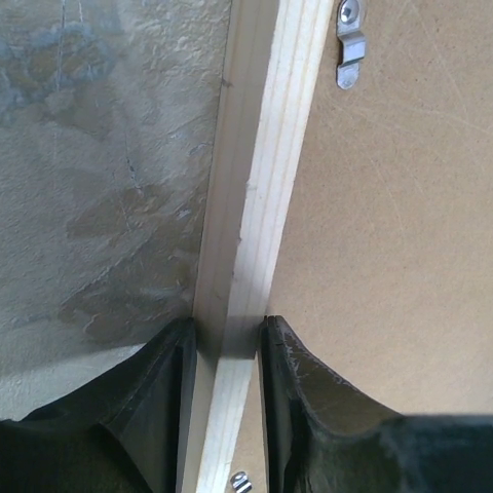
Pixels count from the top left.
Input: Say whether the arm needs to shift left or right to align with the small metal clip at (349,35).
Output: I'd say right.
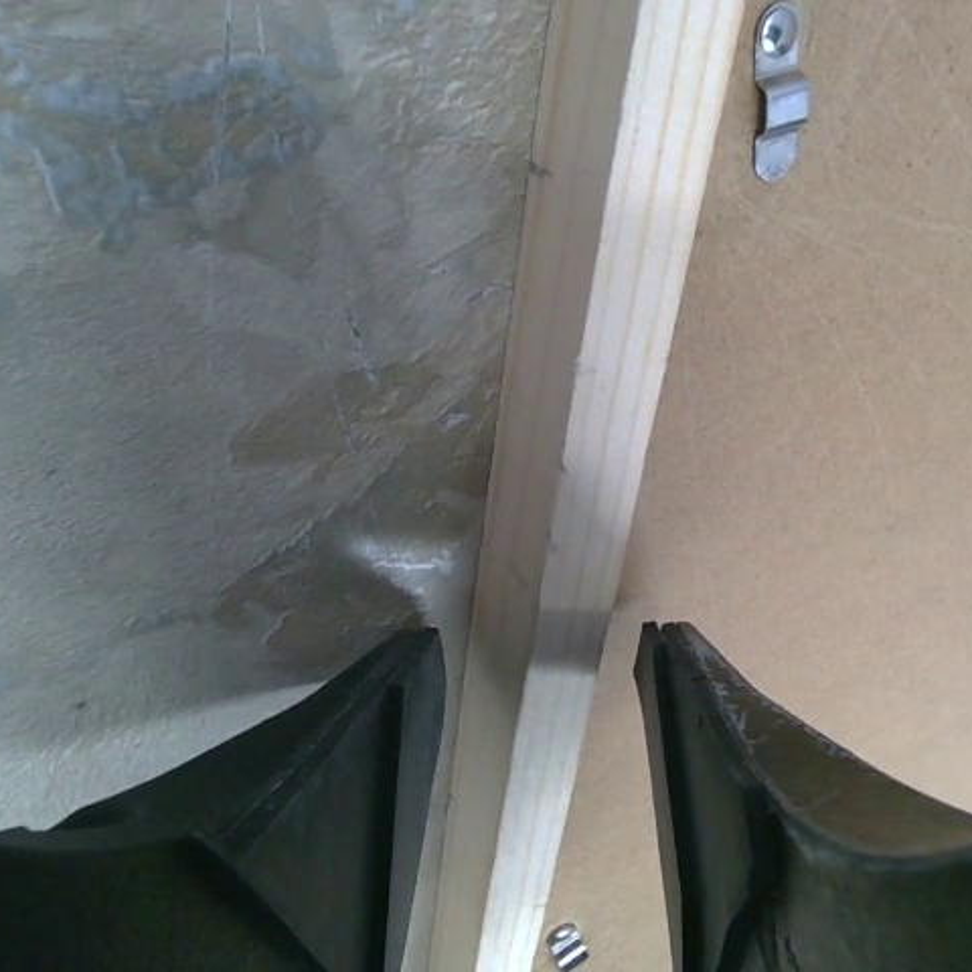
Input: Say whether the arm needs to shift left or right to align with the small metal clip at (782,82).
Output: I'd say right.
